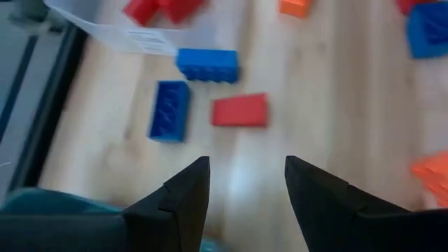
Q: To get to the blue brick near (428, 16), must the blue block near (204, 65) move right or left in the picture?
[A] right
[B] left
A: A
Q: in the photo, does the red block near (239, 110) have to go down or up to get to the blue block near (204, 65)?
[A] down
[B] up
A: B
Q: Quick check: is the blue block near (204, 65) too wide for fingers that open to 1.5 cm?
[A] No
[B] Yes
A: B
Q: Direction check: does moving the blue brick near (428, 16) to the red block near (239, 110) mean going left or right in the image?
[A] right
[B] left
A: B
